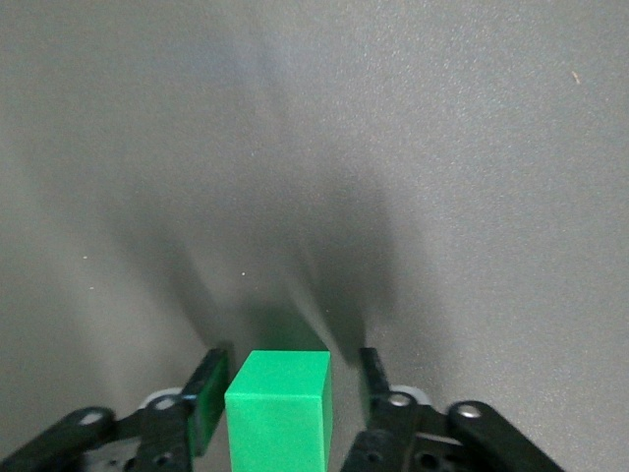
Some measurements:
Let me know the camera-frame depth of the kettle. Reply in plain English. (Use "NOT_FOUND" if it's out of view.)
NOT_FOUND
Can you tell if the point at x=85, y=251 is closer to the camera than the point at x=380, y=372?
no
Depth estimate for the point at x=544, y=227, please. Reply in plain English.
Depth: 142 millimeters.
